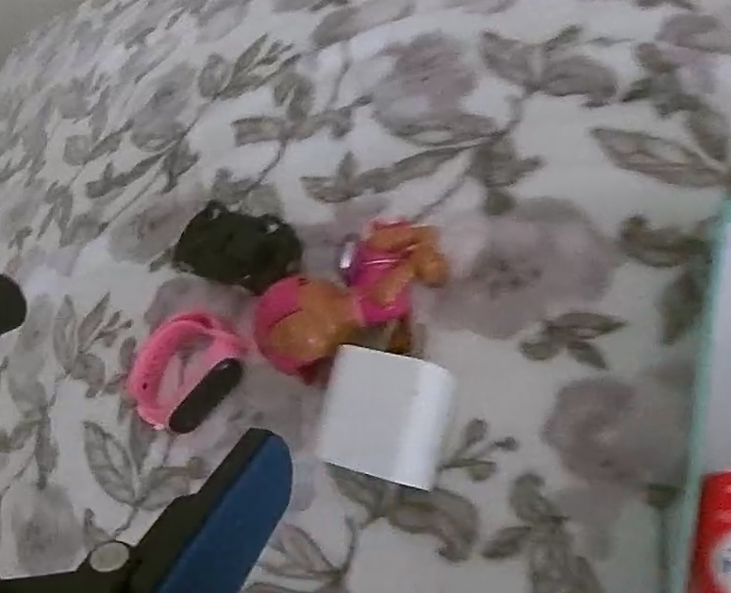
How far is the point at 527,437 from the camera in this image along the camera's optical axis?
19.3 cm

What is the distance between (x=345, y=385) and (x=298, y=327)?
27mm

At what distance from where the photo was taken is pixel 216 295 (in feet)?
0.93

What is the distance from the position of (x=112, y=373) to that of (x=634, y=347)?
261 mm

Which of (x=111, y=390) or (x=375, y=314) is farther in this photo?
(x=111, y=390)

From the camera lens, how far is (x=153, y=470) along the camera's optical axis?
262mm

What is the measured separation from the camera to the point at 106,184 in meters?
0.38

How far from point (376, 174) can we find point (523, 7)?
12.5cm

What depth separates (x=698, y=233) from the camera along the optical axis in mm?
190

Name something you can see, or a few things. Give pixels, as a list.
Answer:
- mint-rimmed tray (715, 357)

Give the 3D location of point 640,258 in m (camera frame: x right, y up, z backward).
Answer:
(0.101, 0.014, -0.198)

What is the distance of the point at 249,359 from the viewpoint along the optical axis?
0.849ft

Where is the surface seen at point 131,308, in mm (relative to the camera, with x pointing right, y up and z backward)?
(-134, -8, -310)

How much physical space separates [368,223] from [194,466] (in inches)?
5.35

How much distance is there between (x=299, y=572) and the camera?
0.21 metres

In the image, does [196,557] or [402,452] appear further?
[402,452]

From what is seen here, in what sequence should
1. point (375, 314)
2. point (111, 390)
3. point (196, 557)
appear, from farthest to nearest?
point (111, 390)
point (375, 314)
point (196, 557)

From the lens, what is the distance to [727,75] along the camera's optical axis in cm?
20.5
